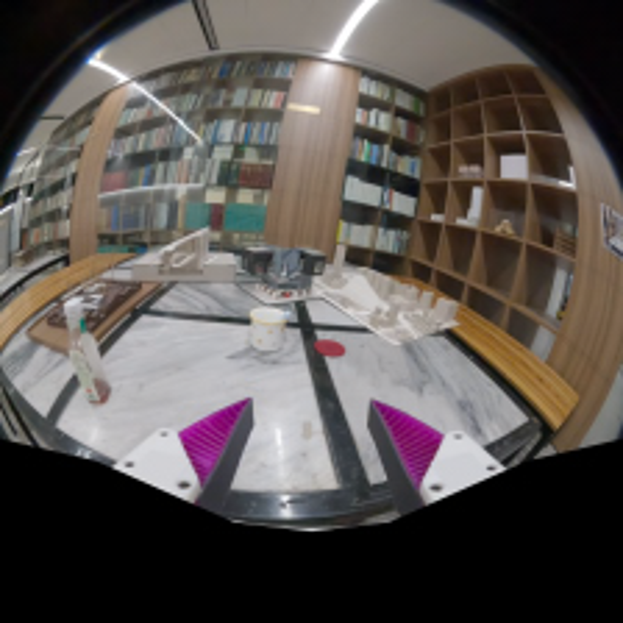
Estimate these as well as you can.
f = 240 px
measured depth of the pale marble table at pixel <168, 376> - 450 millimeters
measured depth of the dark strip at pixel <329, 390> - 514 millimeters
measured depth of the surface at <162, 387> - 415 millimeters
measured depth of the surface at <285, 151> - 2112 millimeters
measured depth of the small white cup at pixel <268, 326> - 586 millimeters
measured depth of the surface at <173, 293> - 883 millimeters
